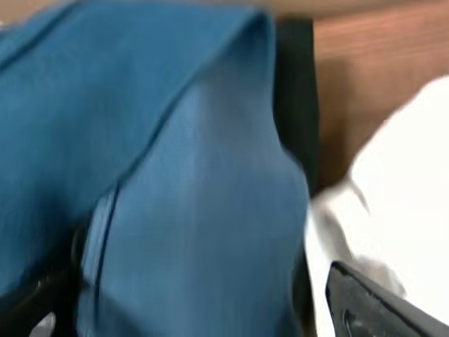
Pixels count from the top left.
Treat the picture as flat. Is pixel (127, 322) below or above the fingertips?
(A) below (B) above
(A)
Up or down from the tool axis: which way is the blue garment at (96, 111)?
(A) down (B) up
(B)
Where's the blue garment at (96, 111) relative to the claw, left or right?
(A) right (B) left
(B)
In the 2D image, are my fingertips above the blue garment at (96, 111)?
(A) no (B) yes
(A)
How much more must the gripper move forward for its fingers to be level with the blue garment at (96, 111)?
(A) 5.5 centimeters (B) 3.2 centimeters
(B)
